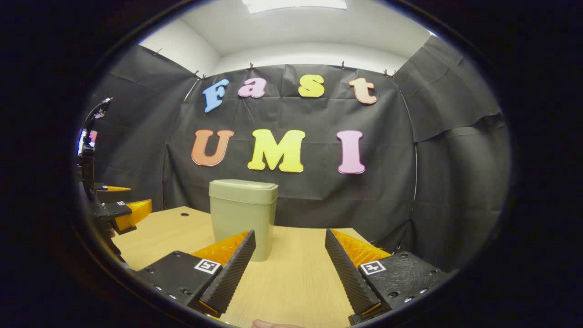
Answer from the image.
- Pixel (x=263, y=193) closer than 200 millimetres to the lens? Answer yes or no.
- No.
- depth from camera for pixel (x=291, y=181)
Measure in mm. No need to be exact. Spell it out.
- Eight hundred eighty-five millimetres.
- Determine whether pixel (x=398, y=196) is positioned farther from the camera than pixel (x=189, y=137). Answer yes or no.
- No.
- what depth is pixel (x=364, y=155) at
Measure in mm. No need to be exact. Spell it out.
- Seven hundred ninety-nine millimetres.
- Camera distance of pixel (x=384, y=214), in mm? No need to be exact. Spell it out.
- Seven hundred forty-five millimetres.
